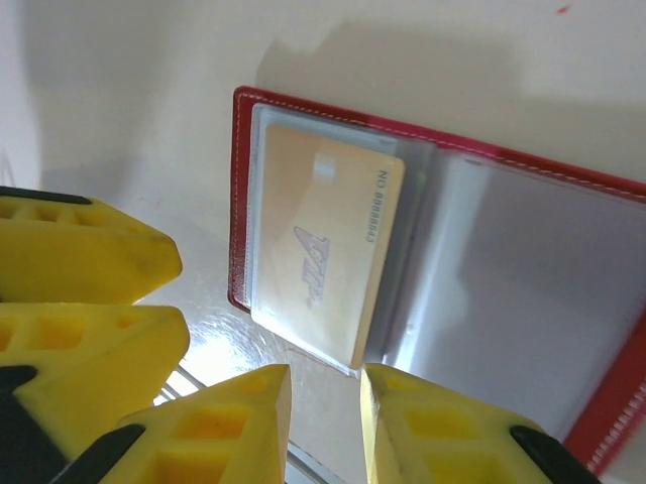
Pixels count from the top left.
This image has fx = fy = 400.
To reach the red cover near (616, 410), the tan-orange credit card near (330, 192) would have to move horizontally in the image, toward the right.
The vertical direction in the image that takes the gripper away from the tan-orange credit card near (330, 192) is down.
